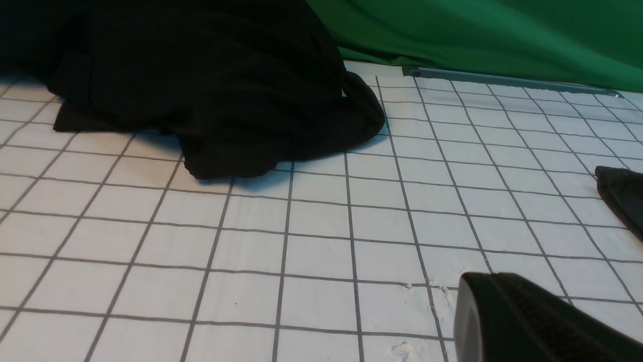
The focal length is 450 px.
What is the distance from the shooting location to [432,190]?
15.62 inches

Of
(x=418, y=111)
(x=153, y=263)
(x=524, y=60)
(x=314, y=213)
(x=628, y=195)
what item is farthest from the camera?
(x=524, y=60)

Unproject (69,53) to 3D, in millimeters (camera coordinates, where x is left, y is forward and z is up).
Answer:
(229, 412, 120)

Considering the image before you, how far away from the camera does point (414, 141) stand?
46.3cm

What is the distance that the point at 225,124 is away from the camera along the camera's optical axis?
13.49 inches

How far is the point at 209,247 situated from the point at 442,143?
0.873 feet

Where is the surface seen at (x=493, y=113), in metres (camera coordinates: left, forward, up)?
(-0.199, 0.530, 0.085)

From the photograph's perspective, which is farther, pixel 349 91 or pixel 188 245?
pixel 349 91

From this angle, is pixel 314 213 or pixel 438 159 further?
pixel 438 159

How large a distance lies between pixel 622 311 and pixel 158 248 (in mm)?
316

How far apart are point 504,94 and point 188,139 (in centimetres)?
40.6

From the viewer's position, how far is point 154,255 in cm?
30.3

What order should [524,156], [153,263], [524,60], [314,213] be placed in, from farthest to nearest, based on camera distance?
1. [524,60]
2. [524,156]
3. [314,213]
4. [153,263]

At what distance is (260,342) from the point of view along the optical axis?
0.257m

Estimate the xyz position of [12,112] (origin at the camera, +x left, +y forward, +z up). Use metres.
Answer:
(0.291, 0.426, 0.069)

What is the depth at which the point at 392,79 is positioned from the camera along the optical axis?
0.586 metres

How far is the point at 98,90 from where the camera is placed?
1.302ft

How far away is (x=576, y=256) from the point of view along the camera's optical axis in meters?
0.346

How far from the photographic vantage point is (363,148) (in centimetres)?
44.2

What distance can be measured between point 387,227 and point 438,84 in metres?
0.301

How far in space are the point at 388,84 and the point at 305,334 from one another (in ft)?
1.262

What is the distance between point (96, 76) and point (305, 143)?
19.0 centimetres

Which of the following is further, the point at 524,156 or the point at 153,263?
the point at 524,156
